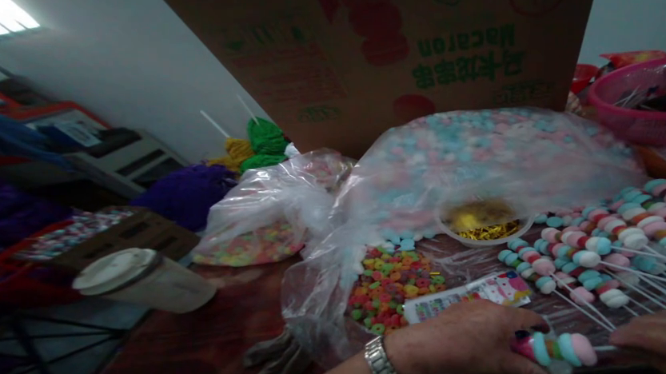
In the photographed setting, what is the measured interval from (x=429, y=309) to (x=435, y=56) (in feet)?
1.966

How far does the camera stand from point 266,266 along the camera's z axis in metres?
0.560

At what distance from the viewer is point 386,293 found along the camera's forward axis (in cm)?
34.9

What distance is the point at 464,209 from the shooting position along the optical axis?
0.391 metres

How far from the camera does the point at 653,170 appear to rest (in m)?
0.298

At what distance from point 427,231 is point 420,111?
0.385 meters

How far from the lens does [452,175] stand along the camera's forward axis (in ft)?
1.532

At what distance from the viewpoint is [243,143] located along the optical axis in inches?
87.09

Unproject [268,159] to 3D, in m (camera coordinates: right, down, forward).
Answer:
(-0.394, -0.244, 2.107)

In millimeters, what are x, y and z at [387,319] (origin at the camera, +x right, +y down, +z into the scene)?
(64, 235, 324)

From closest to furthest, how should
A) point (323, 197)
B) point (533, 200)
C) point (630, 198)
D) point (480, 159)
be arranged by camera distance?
point (630, 198)
point (533, 200)
point (480, 159)
point (323, 197)

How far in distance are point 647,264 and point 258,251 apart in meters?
0.630

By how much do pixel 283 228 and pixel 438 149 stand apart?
379 mm

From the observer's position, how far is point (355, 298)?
380 mm

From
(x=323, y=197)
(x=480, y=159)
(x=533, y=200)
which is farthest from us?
(x=323, y=197)

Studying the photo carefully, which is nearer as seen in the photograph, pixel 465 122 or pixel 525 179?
pixel 525 179

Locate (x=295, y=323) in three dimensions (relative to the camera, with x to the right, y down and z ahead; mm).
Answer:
(-37, 183, 280)

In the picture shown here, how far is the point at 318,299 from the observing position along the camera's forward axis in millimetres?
330

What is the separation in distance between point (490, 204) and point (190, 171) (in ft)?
7.323

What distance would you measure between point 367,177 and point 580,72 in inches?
42.38

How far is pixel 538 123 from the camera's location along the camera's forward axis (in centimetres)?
42.6

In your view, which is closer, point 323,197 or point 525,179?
point 525,179

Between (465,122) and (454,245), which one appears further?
(465,122)
